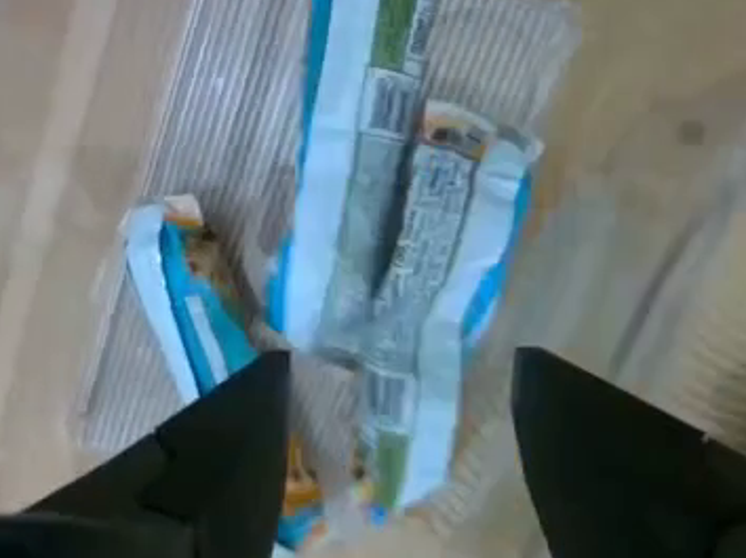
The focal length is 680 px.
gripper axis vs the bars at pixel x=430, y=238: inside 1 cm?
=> No.
